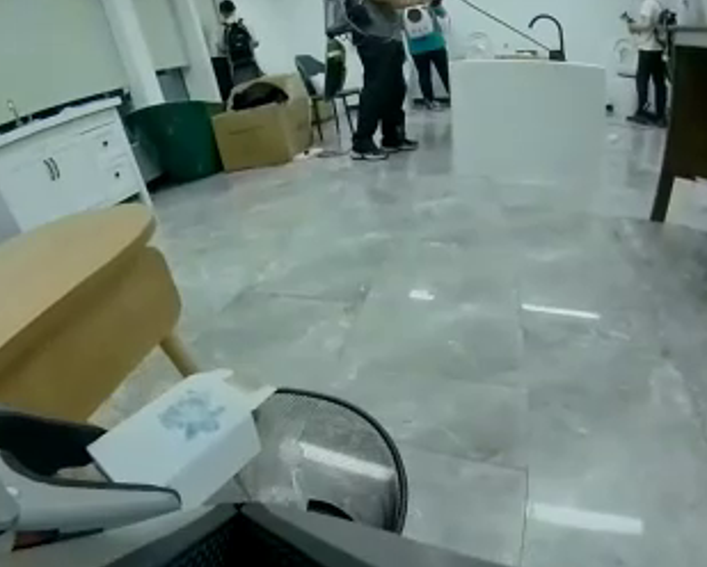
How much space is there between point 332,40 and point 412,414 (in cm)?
220.8

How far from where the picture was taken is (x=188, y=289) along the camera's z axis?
3.616 ft

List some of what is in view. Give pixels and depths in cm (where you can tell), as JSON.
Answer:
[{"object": "pack", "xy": [179, 428], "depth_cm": 17.8}, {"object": "bin", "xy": [348, 446]}]

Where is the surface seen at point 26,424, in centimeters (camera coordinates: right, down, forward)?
(-17.3, 7.3, 12.2)

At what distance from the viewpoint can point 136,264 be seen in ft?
1.026

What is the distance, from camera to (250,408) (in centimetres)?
20.0

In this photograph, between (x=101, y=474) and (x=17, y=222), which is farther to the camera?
(x=17, y=222)

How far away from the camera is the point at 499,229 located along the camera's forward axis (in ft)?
4.240

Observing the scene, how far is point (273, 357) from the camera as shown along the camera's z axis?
78.4cm

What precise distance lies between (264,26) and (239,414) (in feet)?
18.137

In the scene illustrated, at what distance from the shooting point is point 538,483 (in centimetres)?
50.7

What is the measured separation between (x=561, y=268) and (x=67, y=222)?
4.073 ft

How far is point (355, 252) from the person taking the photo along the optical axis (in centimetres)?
120.9

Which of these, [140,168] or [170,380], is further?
[140,168]

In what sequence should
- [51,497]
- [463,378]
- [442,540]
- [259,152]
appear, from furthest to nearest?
[259,152], [463,378], [442,540], [51,497]

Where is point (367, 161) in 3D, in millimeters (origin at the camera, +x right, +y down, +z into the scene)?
(108, -796, 2309)

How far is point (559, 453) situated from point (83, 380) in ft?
2.346

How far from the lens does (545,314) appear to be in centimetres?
87.0
